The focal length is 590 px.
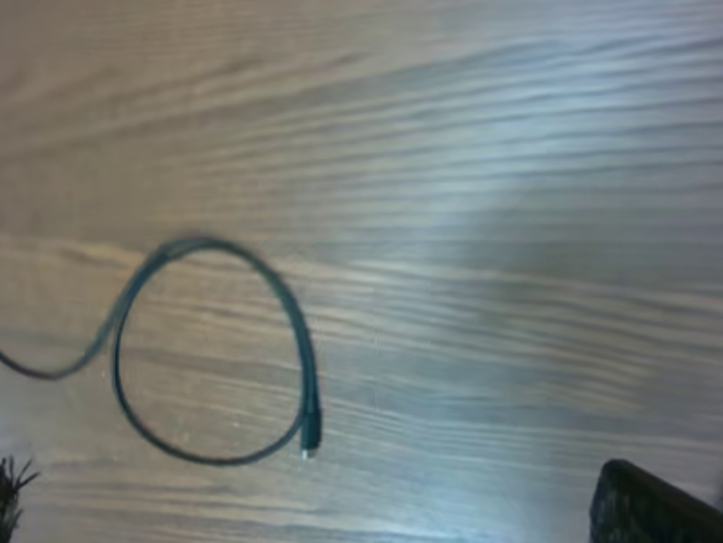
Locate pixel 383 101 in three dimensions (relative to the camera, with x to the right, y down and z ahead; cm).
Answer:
(1.2, -9.6, 33.4)

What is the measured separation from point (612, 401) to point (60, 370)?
0.377 metres

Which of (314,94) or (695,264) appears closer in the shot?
(695,264)

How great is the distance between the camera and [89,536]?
441 mm

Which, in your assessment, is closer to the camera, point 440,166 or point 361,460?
point 440,166

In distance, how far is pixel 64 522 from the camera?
44.7 centimetres

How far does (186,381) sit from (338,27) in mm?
249

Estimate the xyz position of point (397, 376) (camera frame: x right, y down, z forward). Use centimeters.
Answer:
(2.1, 6.2, 35.3)

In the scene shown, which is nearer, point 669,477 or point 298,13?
point 669,477

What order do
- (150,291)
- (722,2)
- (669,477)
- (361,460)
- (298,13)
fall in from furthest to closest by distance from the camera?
(150,291) > (361,460) > (298,13) > (669,477) > (722,2)

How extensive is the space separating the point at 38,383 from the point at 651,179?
438 millimetres

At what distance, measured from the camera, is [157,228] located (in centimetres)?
38.6

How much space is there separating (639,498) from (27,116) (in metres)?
0.451

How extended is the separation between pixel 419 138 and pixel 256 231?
0.115m

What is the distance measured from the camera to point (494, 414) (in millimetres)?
340

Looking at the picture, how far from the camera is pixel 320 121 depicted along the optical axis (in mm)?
346

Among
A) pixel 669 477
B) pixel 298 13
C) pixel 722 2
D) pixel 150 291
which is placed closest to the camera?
pixel 722 2

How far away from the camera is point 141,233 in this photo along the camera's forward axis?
0.391 metres

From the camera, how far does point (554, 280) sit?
32.2cm

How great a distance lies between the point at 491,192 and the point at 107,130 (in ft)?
0.848

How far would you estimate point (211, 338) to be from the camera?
1.264 feet

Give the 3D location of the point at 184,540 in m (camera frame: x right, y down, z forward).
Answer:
(-0.129, 0.196, 0.415)

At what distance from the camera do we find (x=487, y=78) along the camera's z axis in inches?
12.49
